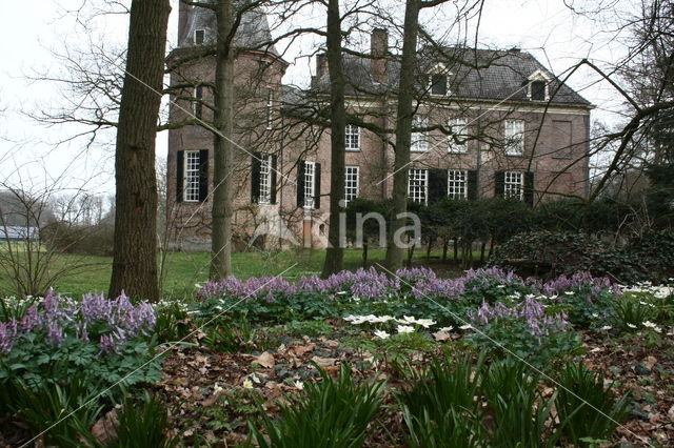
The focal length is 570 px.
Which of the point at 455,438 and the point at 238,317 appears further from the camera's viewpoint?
the point at 238,317

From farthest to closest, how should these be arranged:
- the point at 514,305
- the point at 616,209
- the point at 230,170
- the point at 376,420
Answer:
the point at 616,209
the point at 230,170
the point at 514,305
the point at 376,420

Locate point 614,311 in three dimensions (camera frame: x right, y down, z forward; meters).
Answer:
(2.60, 0.82, 5.31)

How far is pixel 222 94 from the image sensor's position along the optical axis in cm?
1093

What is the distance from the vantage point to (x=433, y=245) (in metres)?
13.7

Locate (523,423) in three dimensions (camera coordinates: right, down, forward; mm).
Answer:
(780, 832, 2361)

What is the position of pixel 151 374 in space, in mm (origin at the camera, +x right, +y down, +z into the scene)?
(-933, 759, 2842)

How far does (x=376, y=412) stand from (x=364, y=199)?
15.9 m

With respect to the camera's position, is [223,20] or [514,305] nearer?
[514,305]

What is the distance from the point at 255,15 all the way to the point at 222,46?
85.3 inches

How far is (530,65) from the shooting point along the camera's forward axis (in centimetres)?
1388

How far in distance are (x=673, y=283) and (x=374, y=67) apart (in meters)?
8.54

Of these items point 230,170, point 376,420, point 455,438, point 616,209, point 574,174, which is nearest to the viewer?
point 455,438

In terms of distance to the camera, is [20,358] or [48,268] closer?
[20,358]

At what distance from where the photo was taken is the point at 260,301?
5.56m

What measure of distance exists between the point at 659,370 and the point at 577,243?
6280mm

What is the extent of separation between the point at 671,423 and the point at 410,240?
10.8m

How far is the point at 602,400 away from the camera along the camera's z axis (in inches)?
103

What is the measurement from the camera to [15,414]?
2693 mm

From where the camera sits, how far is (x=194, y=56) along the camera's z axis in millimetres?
11359

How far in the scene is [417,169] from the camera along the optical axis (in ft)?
50.1

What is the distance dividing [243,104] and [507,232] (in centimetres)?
674

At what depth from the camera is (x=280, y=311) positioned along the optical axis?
546cm
